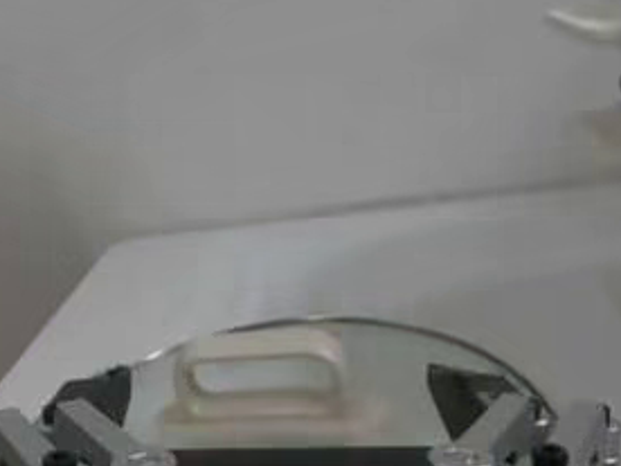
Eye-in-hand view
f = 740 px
**Question:** How far does the surface at 318,354 lie from the point of view of this shot? Give it in millimeters. Answer in a sentence.
**Answer:** The surface at 318,354 has a depth from the camera of 341 mm.

**Question:** Could you estimate how far the cover at pixel 293,377 is from the camera? Give it in millimeters. Answer in a sentence.
**Answer:** The distance from the camera to the cover at pixel 293,377 is 385 mm.

**Question:** From this vantage point, how far off is the surface at 70,260? Give it in millimeters. Answer in a sentence.
**Answer:** The depth of the surface at 70,260 is 755 mm.

**Question:** In this picture, how far from the camera is the surface at 410,120? Give it in millimeters. Answer in a sentence.
**Answer:** The z-distance from the camera to the surface at 410,120 is 688 mm.

**Question:** I need to know: is the surface at 367,217 over 900 mm from the camera?
**Answer:** no

**Question:** Which is at less depth: the surface at 417,395 or the surface at 527,260? Answer in a sentence.
**Answer:** Measured from the camera, the closer of the surface at 417,395 and the surface at 527,260 is the surface at 417,395.

**Question:** what depth is the surface at 446,190 at
Give it in millimeters. Answer in a sentence.
**Answer:** The camera is separated from the surface at 446,190 by 709 mm.

